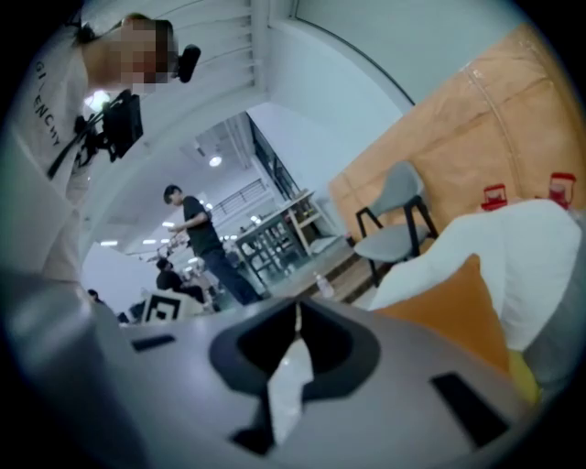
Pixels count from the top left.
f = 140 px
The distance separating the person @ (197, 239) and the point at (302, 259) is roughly 135.1 centimetres.
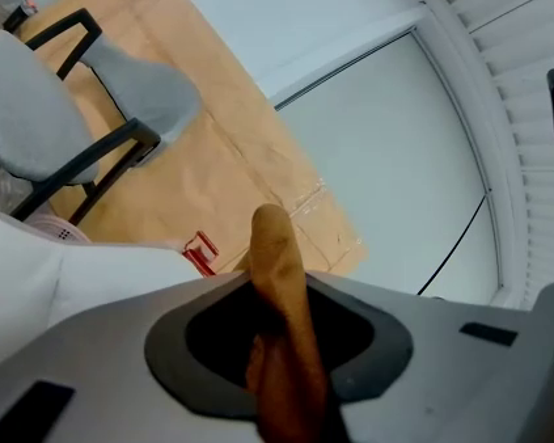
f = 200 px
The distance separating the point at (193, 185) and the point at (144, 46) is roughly 60.7 centimetres.
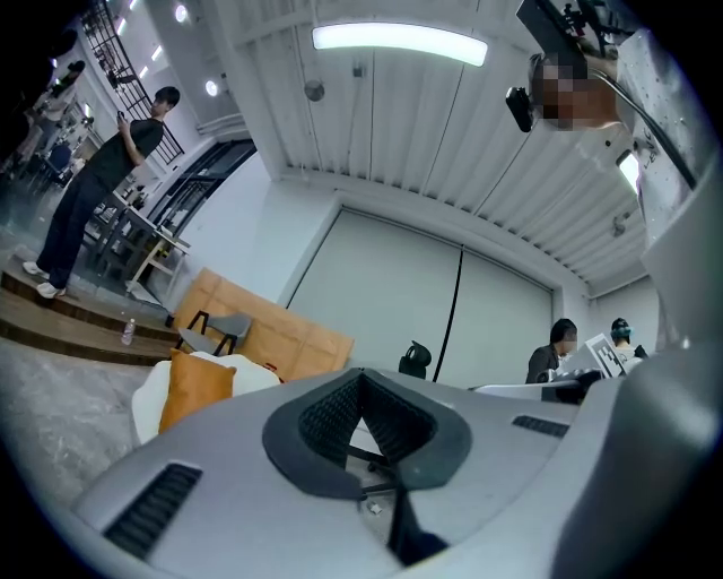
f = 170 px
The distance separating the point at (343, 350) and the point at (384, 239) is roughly 139.7 centimetres.
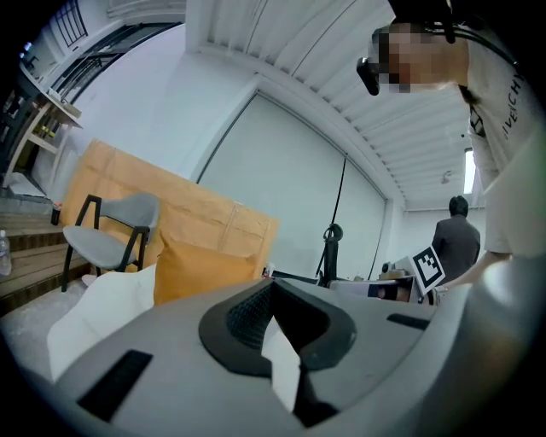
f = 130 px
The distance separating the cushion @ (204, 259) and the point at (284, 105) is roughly 207.5 centimetres.
